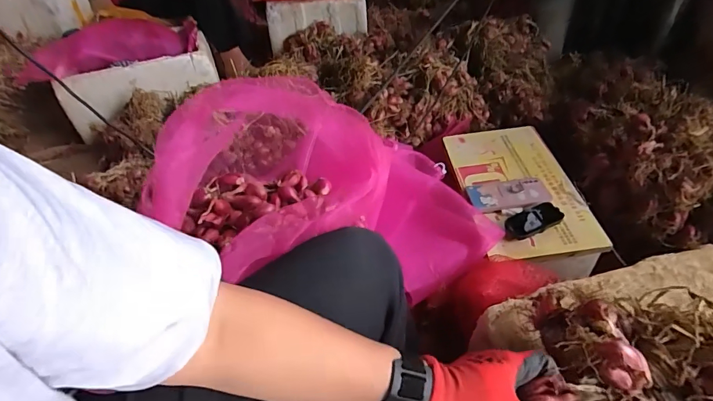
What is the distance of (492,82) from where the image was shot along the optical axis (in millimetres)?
1286

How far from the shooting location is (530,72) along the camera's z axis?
4.286 feet

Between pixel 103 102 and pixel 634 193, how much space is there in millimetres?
1476

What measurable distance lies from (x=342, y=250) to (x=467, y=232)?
472 mm

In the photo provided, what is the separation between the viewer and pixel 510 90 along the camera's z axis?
1.219 m

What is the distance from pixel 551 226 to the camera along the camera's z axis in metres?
0.832

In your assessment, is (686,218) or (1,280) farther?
(686,218)

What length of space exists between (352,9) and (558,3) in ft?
2.430

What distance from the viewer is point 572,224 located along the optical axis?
0.841 meters

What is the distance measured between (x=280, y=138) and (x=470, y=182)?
0.492m

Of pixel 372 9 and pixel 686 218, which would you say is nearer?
pixel 686 218

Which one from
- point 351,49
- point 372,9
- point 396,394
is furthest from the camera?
point 372,9

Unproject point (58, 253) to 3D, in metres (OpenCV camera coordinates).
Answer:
(-0.147, 0.026, 0.204)

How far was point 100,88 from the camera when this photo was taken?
4.298 feet

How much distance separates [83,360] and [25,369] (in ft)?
0.081

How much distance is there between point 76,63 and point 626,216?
1654 millimetres

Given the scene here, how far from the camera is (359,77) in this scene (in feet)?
3.925

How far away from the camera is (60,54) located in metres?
1.364

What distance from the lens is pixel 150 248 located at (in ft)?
0.881

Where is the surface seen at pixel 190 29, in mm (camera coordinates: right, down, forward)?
(-577, -593, 1443)

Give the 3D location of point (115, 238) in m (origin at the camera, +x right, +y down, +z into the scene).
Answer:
(-0.142, 0.022, 0.245)

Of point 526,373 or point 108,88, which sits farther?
point 108,88

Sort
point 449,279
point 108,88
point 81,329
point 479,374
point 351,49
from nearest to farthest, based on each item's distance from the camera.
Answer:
point 81,329, point 479,374, point 449,279, point 108,88, point 351,49
